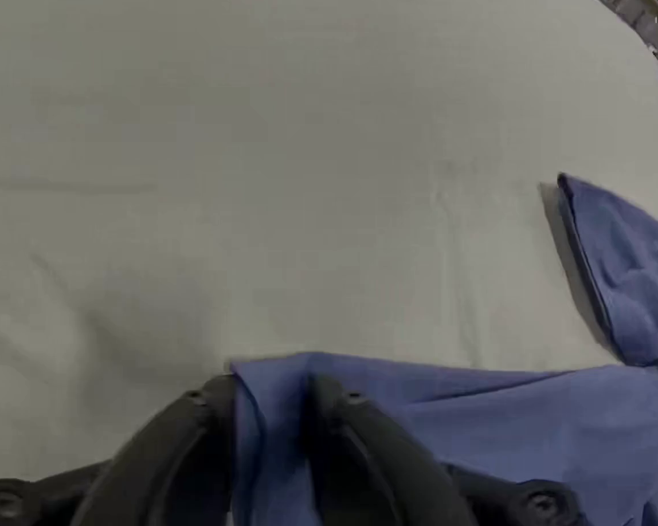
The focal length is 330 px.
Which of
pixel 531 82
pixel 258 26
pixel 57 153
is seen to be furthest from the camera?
pixel 531 82

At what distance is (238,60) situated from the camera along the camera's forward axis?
0.17 meters

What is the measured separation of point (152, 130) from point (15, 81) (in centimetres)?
12.8

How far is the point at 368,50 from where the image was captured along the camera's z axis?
19.3 centimetres

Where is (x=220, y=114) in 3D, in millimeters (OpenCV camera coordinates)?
(-57, -81, 157)

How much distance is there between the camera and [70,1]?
14.8 centimetres

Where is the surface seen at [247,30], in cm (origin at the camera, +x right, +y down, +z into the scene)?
(-4.8, -15.4, 17.4)

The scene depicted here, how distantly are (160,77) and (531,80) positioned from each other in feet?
1.00

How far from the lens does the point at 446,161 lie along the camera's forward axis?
0.615ft

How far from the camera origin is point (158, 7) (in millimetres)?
162

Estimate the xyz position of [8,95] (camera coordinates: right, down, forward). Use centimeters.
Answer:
(-20.9, -11.0, 12.2)

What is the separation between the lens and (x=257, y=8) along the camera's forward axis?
0.18 metres

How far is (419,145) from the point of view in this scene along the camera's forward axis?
18.4cm

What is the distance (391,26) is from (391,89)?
0.07 m

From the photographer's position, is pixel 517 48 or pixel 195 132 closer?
pixel 195 132

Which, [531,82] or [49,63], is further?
[531,82]

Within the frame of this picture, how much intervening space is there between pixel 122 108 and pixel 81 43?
81 millimetres

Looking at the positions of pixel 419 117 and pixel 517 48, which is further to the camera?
pixel 517 48

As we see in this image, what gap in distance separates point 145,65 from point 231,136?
3.16 inches

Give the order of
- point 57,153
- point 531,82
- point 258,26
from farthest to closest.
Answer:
point 531,82 → point 258,26 → point 57,153

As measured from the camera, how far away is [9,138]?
0.12 metres

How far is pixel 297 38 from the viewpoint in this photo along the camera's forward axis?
18.2 cm

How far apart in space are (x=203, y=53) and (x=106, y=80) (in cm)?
6.4
